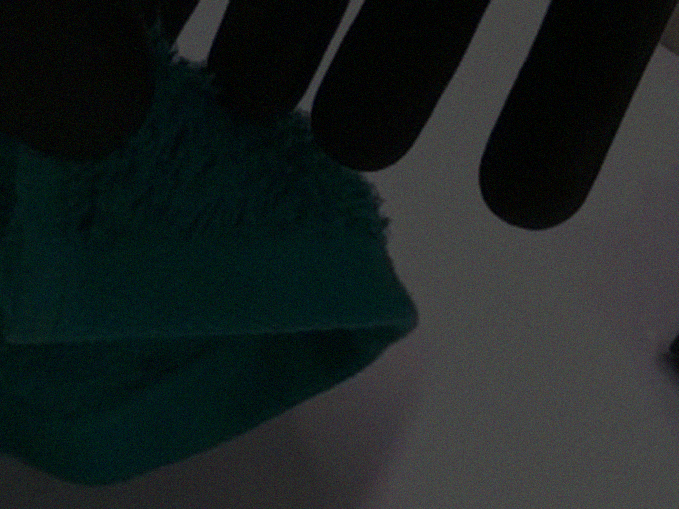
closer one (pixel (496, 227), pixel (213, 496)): pixel (213, 496)
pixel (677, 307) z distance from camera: 0.369 m
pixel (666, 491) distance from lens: 0.285 m
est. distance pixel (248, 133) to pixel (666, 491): 0.203 m
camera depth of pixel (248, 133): 0.137 m
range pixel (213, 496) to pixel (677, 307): 0.228 m
